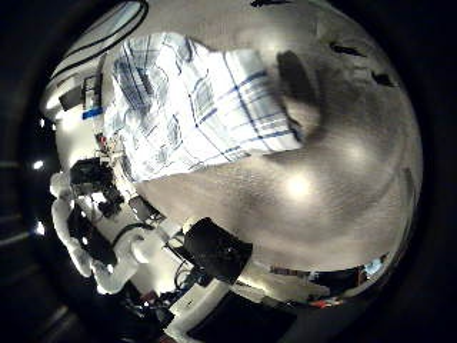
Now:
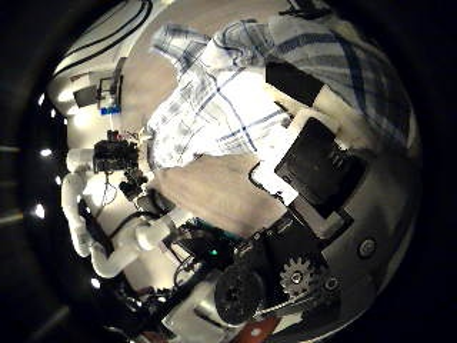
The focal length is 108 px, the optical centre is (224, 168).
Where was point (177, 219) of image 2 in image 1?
[170, 229]
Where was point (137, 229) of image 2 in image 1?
[132, 243]
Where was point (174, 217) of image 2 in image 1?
[167, 228]
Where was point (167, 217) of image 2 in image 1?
[160, 229]
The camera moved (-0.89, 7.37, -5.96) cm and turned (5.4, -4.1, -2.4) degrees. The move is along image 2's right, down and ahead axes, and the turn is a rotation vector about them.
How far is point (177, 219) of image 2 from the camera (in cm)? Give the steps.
Match in image 1: (170, 229)
Lens distortion: too large to triangulate
Depth ≈ 50.5 cm
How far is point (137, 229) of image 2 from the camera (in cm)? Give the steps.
Match in image 1: (132, 243)
Lens distortion: too large to triangulate
Depth ≈ 37.8 cm
